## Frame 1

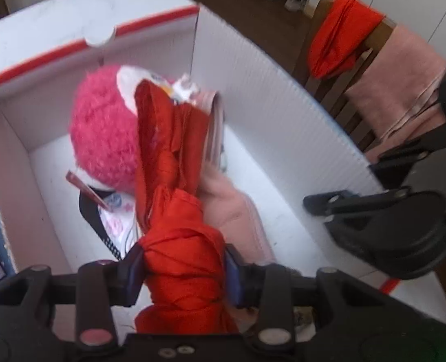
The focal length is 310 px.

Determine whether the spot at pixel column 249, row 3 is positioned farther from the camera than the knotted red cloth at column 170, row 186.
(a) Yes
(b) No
a

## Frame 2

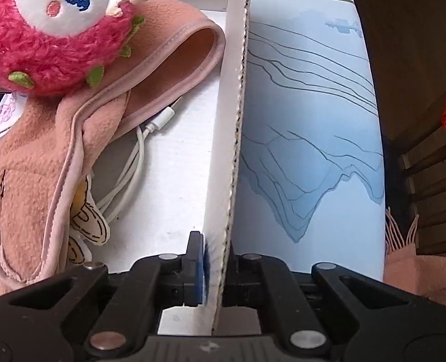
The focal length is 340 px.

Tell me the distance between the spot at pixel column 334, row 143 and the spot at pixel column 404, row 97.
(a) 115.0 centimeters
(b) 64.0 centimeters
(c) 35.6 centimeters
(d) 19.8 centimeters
a

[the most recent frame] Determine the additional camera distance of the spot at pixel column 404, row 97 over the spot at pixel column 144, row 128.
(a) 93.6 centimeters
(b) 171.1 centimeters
a

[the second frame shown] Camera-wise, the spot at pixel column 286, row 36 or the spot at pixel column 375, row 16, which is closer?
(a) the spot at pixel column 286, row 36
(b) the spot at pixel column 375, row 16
a

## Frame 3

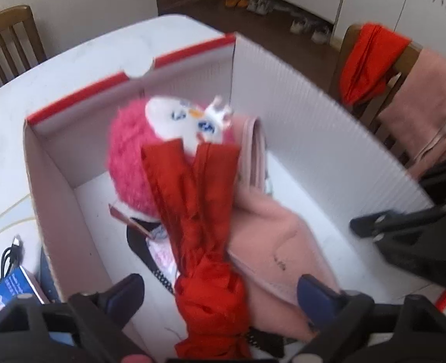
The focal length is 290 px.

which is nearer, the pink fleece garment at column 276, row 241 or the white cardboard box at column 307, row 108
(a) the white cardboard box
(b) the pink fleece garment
b

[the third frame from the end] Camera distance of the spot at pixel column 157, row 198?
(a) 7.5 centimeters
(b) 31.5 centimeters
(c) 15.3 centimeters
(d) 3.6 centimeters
c

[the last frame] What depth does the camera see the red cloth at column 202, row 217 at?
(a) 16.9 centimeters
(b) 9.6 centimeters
a

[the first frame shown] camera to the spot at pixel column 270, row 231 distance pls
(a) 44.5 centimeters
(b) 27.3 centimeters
b

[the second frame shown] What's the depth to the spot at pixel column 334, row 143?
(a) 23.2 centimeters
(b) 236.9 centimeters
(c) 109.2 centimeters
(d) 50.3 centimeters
a

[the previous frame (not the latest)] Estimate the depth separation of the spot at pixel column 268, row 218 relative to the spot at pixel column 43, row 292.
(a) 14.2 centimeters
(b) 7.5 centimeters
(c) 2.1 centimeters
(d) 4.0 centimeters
a

